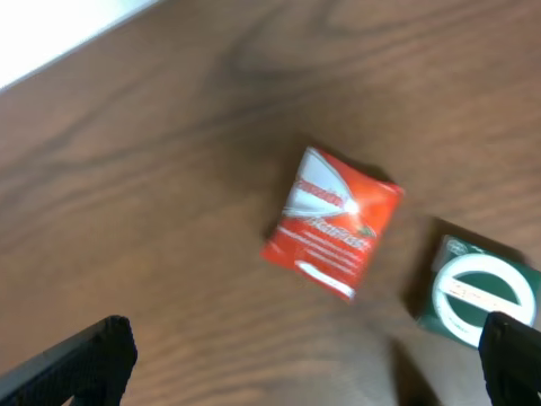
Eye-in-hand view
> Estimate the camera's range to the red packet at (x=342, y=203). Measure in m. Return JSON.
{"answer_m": 0.251}
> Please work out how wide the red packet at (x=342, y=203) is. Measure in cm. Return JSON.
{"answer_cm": 6.6}
